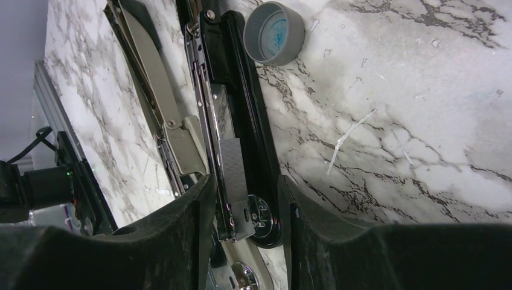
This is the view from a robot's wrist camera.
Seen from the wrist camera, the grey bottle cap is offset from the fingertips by 1.5 cm right.
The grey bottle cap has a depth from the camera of 15.3 cm.
